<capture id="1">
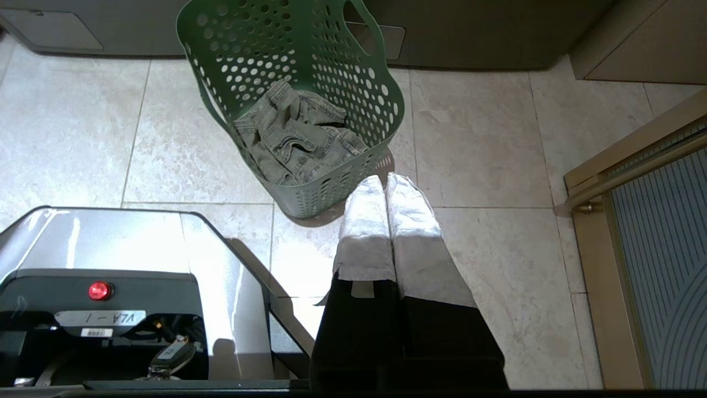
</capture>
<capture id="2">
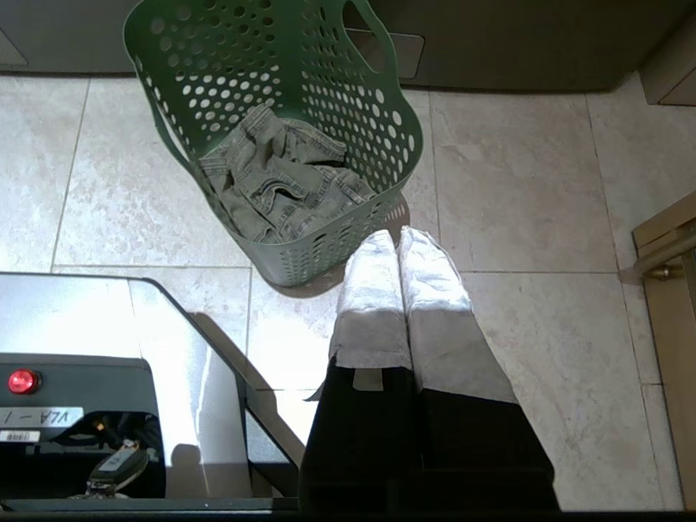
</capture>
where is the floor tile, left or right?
Right

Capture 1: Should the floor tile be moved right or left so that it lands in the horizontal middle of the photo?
Left

